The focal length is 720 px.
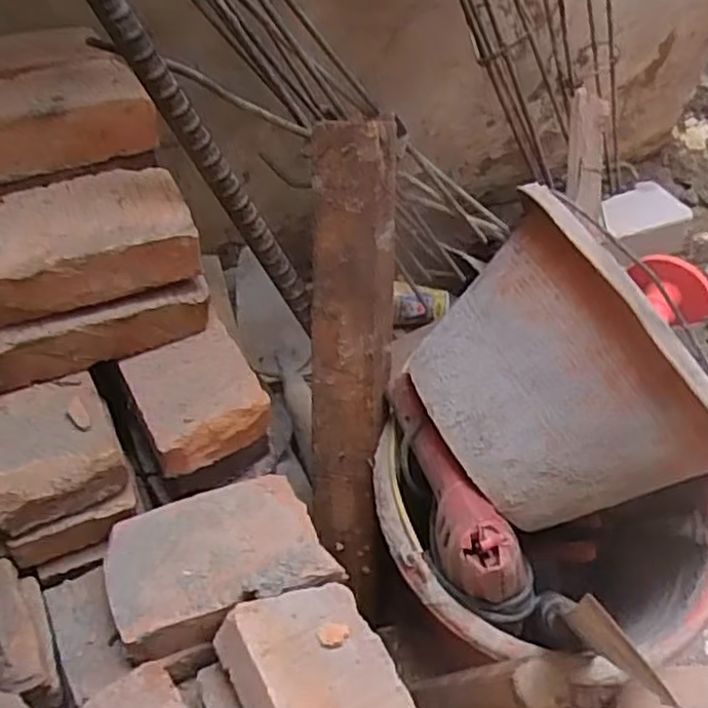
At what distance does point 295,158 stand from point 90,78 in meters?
0.330

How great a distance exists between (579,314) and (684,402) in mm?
83

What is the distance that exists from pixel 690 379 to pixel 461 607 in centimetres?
22.2

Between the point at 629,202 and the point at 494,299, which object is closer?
the point at 494,299

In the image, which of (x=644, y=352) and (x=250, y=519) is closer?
(x=644, y=352)

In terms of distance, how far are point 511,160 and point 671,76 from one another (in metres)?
0.320

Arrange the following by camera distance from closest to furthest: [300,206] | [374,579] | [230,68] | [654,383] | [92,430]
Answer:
[654,383] < [92,430] < [374,579] < [230,68] < [300,206]

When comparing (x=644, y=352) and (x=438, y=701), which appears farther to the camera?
(x=438, y=701)

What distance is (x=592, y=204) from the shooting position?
0.933 metres

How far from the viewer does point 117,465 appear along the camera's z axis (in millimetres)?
493

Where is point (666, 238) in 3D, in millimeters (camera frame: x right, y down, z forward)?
(459, -170, 1061)

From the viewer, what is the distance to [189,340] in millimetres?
572

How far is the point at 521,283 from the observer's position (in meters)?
0.496

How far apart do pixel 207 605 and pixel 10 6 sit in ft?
1.718

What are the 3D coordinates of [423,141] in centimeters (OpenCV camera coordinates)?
(9.4, -28.8, 97.6)

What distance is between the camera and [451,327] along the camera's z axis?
53.6cm

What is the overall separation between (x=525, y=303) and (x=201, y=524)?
27.6cm

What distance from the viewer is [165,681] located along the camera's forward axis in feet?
1.472

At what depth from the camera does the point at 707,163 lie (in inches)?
52.83

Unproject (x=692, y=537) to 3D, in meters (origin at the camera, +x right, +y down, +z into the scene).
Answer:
(0.269, 0.145, 0.573)

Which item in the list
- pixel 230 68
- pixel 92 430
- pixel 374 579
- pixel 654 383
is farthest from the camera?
pixel 230 68

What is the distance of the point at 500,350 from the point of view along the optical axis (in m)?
0.493

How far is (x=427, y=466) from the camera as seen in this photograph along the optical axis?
21.03 inches
